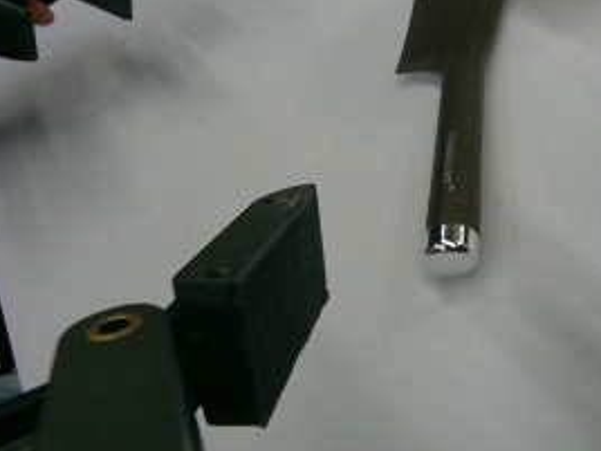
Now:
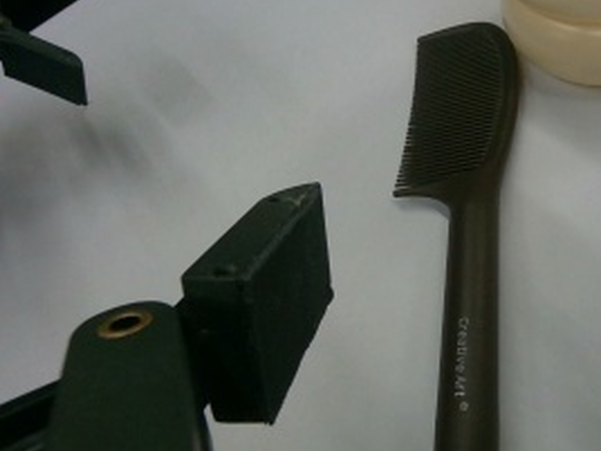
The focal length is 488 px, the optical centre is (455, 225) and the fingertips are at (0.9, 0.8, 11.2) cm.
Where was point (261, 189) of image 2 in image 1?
[279, 87]
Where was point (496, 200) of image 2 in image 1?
[482, 67]
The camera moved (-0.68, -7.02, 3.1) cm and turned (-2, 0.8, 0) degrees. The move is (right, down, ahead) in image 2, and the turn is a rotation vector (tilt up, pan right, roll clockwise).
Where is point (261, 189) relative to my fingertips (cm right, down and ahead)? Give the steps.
Same point in image 1: (279, 87)
Lens distortion: small
Corrected for the turn = (279, 87) rotated by (2, -0.8, 0) degrees = (269, 68)
Disparity in y = 68 − 189 = -121 px
Pixels from centre = 68 − 225 = -157 px
Depth = (focal length × move down − pixels from centre × move ahead) ÷ disparity = (488 × (-7.02) − (-157) × 3.1) ÷ (-121) = (-3425.76 − (-486.7)) ÷ (-121) = -2939.06 ÷ (-121) = 24.3 cm
Right of the camera = (x − centre x) × depth ÷ focal length = (261 − 455) × 24.3 ÷ 488 = -9.7 cm
Down from the camera = (y − centre y) × depth ÷ focal length = (189 − 225) × 24.3 ÷ 488 = -1.8 cm
Offset = (right, down, depth) − fingertips = (-9.7, -1.8, 24.3) − (0.9, 0.8, 11.2) = (-10.6, -2.6, 13.1) cm
Between the fingers? no
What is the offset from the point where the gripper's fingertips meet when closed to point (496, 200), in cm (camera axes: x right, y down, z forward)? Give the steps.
Same point in image 1: (482, 67)
Lens distortion: small
Corrected for the turn = (482, 67) rotated by (2, -0.8, 0) degrees = (475, 48)
Disparity in y = 48 − 200 = -152 px
Pixels from centre = 48 − 225 = -177 px
Depth = (focal length × move down − pixels from centre × move ahead) ÷ disparity = (488 × (-7.02) − (-177) × 3.1) ÷ (-152) = (-3425.76 − (-548.7)) ÷ (-152) = -2877.06 ÷ (-152) = 18.9 cm
Right of the camera = (x − centre x) × depth ÷ focal length = (496 − 455) × 18.9 ÷ 488 = 1.6 cm
Down from the camera = (y − centre y) × depth ÷ focal length = (200 − 225) × 18.9 ÷ 488 = -1.0 cm
Offset = (right, down, depth) − fingertips = (1.6, -1.0, 18.9) − (0.9, 0.8, 11.2) = (0.7, -1.8, 7.7) cm
Between the fingers? no
